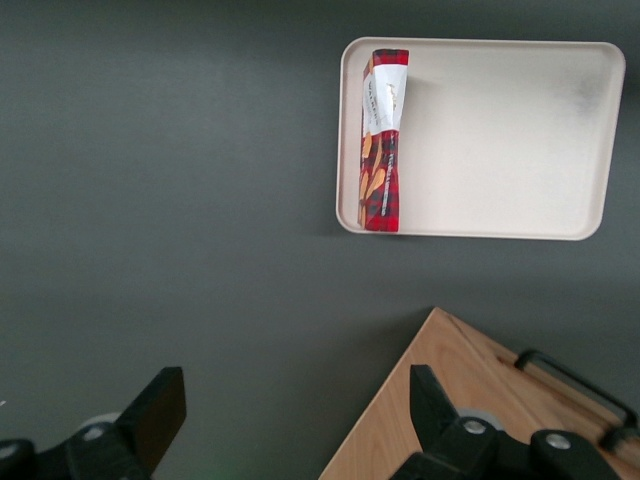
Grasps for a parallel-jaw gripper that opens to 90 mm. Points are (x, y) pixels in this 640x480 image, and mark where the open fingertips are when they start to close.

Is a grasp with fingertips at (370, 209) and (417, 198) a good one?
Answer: No

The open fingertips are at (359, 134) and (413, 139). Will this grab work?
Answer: Yes

